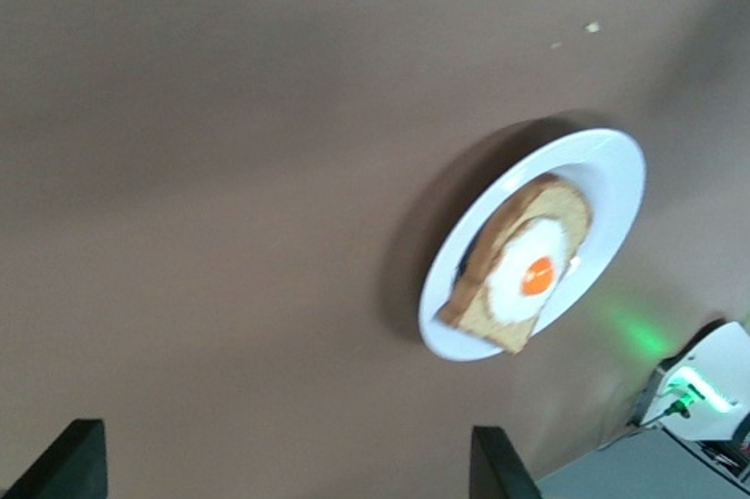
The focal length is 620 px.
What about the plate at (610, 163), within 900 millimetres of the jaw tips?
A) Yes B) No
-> A
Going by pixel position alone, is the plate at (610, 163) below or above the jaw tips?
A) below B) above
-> B
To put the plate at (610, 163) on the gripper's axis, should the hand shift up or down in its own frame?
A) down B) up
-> B
